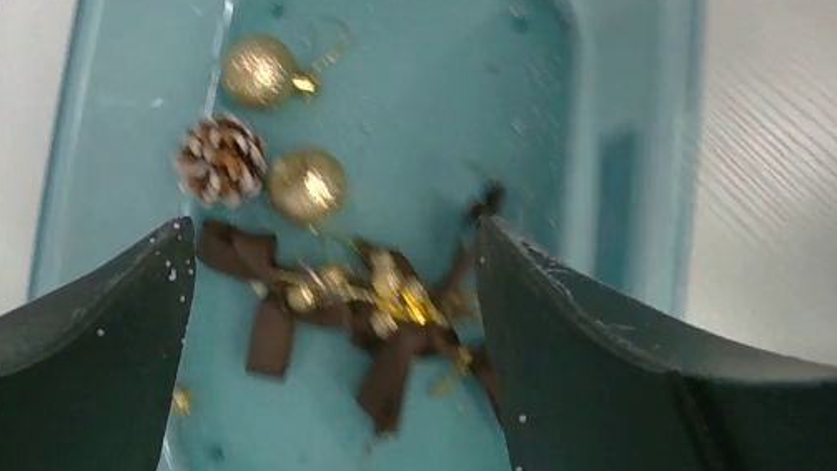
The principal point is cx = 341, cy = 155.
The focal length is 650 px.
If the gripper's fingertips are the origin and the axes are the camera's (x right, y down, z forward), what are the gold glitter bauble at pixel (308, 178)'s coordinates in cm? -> (-1.4, -0.6, 15.4)
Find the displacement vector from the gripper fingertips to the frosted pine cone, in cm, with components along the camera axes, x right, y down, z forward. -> (-5.6, -1.4, 16.2)
